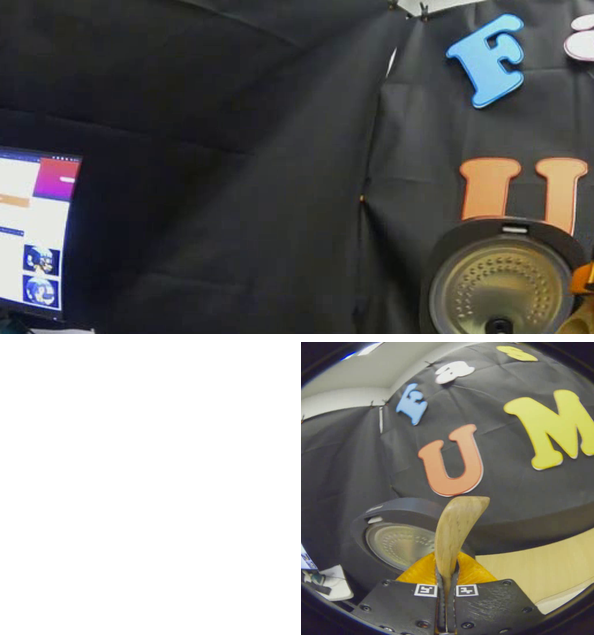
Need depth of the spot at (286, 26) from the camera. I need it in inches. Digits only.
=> 38.6
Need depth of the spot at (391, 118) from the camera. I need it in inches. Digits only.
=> 41.9
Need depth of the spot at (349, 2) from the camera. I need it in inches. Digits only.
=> 44.0
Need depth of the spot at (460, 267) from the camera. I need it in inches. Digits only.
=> 15.6
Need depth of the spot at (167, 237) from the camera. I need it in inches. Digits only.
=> 31.7
